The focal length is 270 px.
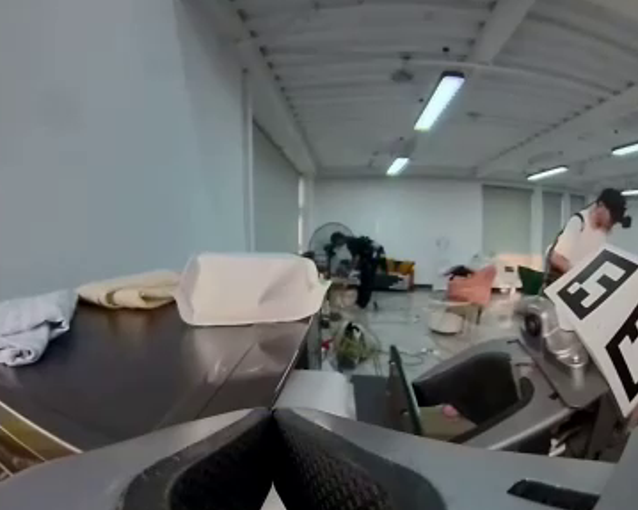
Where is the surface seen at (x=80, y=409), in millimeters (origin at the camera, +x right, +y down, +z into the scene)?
(-153, 102, 117)

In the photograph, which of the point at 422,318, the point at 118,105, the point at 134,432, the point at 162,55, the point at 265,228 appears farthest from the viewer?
the point at 422,318

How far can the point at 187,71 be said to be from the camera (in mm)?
1255

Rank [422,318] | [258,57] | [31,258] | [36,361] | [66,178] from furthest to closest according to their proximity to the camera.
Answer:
[422,318], [258,57], [66,178], [31,258], [36,361]

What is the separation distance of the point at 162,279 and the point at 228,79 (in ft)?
6.490

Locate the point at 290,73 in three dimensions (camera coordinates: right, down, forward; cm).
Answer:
(-23.1, -190.0, 256.2)

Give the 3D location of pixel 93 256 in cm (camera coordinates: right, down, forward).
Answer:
(-76.0, -0.7, 72.0)

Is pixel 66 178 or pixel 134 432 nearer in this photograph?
pixel 134 432

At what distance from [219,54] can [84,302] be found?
202.8 centimetres

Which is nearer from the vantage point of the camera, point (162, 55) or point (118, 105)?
point (118, 105)

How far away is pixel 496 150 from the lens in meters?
4.519

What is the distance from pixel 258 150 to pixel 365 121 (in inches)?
68.10

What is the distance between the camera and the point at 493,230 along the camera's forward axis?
507.4cm

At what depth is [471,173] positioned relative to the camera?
16.186ft

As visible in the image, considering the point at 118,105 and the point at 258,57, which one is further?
the point at 258,57

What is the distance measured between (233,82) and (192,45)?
2.082ft

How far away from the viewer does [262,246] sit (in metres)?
3.075

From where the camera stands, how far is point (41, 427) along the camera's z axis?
0.090m

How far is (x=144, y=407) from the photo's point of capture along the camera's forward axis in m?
0.137

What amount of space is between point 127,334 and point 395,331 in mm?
3613

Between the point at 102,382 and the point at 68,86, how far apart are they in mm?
994

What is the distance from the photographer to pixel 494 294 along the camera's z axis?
5746 mm

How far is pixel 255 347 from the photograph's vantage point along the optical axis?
255 mm
